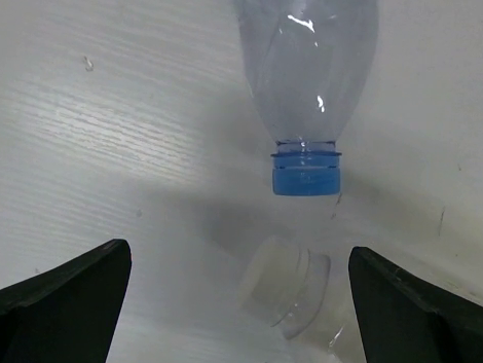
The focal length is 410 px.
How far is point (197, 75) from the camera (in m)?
0.216
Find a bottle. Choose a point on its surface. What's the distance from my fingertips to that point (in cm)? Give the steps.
Where the fingertips would meet: pixel (237, 252), depth: about 14.9 cm
Bottle: pixel (307, 8), depth: about 21.6 cm
Forward = object depth - fingertip depth = 21.6 - 14.9 = 6.7 cm
Right of the fingertips: about 3.5 cm
Down from the fingertips: about -12.4 cm
Total distance = sqrt(forward^2 + right^2 + down^2) = sqrt(6.7^2 + 3.5^2 + (-12.4)^2) = 14.5 cm
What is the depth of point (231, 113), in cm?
22.0
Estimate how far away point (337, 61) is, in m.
0.221
